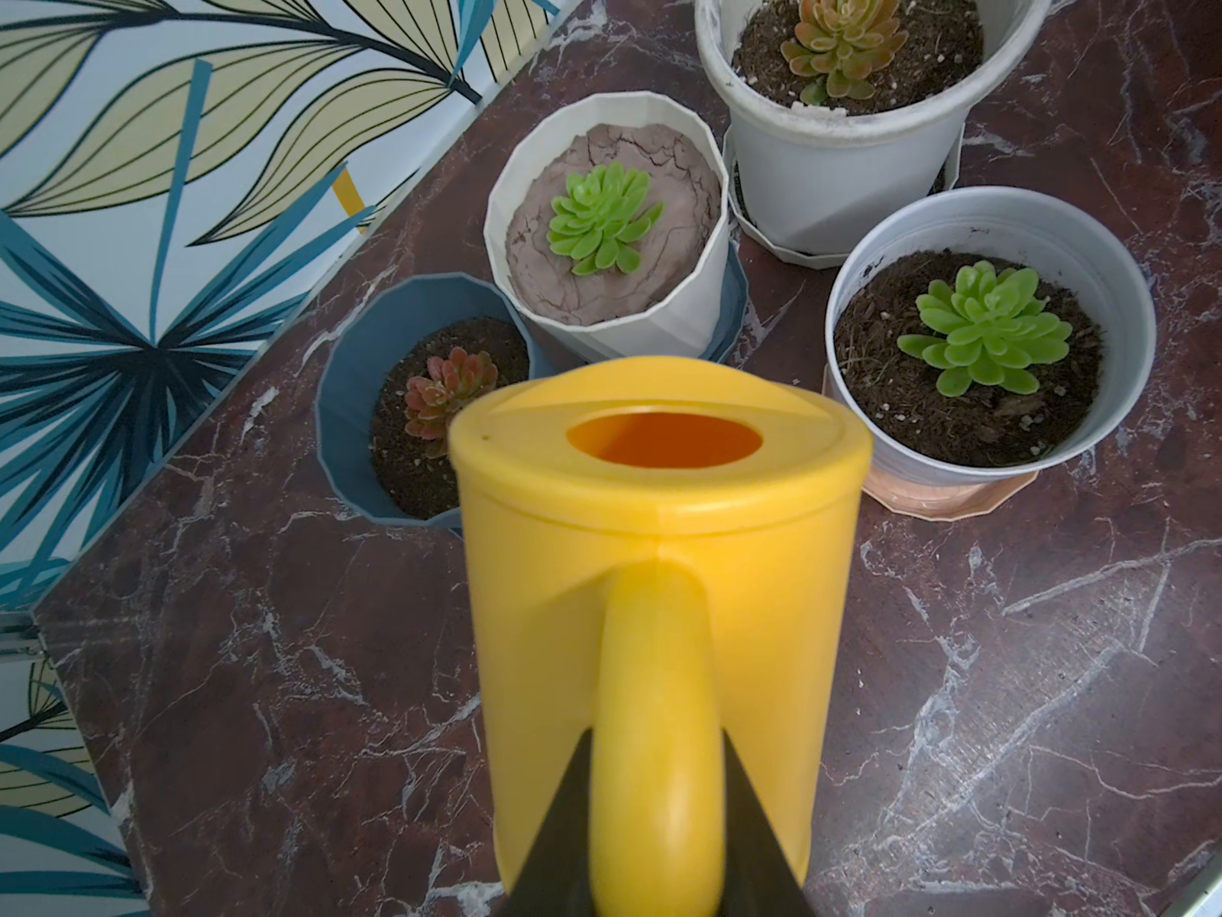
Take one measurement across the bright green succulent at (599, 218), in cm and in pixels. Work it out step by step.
Physical span ≈ 5.2 cm
Edges: (554, 199), (643, 237)
Span in the image = √((643 − 554)² + (237 − 199)²) = 97 px
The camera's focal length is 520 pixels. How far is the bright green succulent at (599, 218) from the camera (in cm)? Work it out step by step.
Depth = focal length × physical span ÷ span in the image = 520 × 5.2 ÷ 97 = 27.9 cm
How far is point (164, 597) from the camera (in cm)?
45.0
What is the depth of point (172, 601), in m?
0.447
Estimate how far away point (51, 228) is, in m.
0.354
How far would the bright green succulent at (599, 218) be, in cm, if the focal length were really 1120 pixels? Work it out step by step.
Depth = focal length × physical span ÷ span in the image = 1120 × 5.2 ÷ 97 = 60.0 cm
